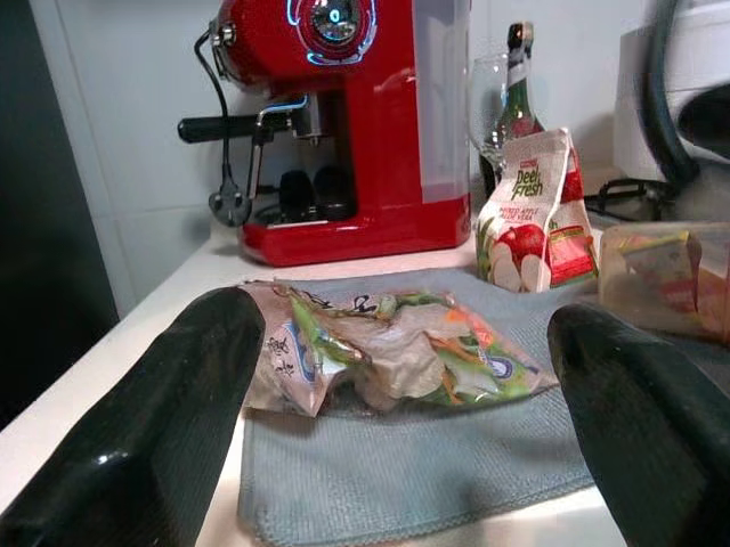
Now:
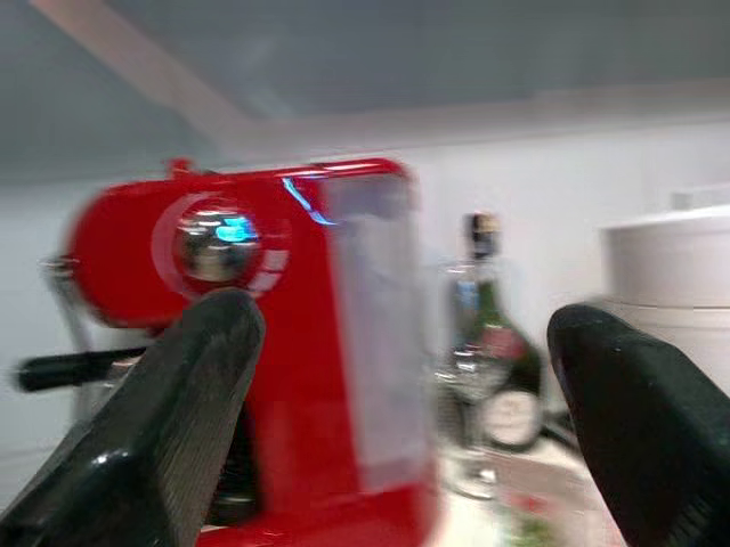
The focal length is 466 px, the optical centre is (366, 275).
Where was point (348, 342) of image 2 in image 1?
[418, 97]
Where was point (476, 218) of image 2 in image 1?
[515, 27]
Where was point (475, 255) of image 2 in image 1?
[509, 59]
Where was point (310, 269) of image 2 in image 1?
[395, 39]
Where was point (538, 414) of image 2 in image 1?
hidden
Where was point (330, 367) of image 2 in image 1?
[405, 114]
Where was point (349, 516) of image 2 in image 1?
[412, 218]
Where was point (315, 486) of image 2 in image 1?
[391, 196]
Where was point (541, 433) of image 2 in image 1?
hidden
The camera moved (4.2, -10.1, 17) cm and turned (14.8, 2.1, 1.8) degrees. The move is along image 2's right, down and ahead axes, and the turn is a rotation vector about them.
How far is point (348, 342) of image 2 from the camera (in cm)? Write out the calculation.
In image 1: (418, 97)
Lens distortion: small
Corrected for the turn = (418, 97) rotated by (-14.8, -2.1, -1.8) degrees = (395, 224)
Shift in y = 224 - 342 = -118 px
Pixels from centre = 224 - 275 = -51 px
Depth = (focal length * move down - pixels from centre * move ahead) / shift = (466 * (-10.1) - (-51) * 17) / (-118) = (-4706.6 - (-867)) / (-118) = -3839.6 / (-118) = 32.5 cm
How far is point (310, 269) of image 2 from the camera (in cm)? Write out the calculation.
In image 1: (395, 39)
Lens distortion: small
Corrected for the turn = (395, 39) rotated by (-14.8, -2.1, -1.8) degrees = (371, 175)
Shift in y = 175 - 269 = -94 px
Pixels from centre = 175 - 275 = -100 px
Depth = (focal length * move down - pixels from centre * move ahead) / shift = (466 * (-10.1) - (-100) * 17) / (-94) = (-4706.6 - (-1700)) / (-94) = -3006.6 / (-94) = 32.0 cm
